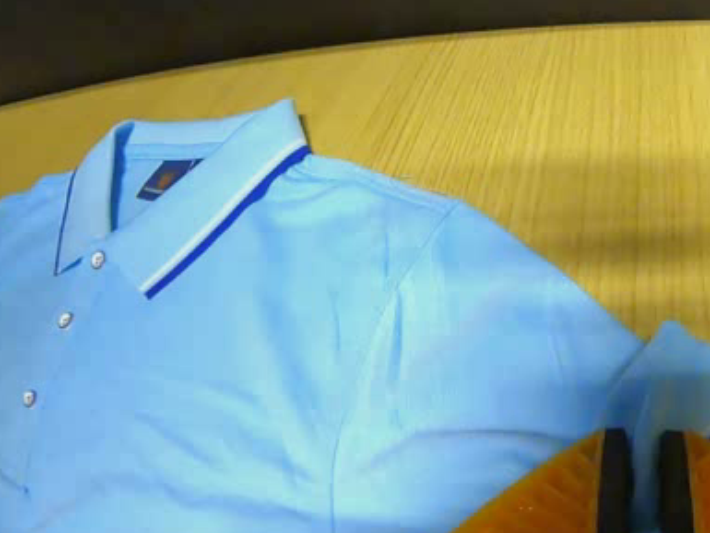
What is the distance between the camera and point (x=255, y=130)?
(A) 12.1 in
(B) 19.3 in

(A)

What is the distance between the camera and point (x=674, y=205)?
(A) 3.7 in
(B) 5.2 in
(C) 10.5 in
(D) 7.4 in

(D)

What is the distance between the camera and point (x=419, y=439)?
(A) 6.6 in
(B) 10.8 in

(A)

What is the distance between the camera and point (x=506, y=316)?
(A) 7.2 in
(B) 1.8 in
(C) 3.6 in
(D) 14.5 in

(A)

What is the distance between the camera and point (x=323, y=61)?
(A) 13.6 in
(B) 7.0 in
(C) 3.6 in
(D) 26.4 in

(A)

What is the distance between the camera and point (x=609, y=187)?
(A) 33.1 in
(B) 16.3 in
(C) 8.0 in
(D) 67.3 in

(C)

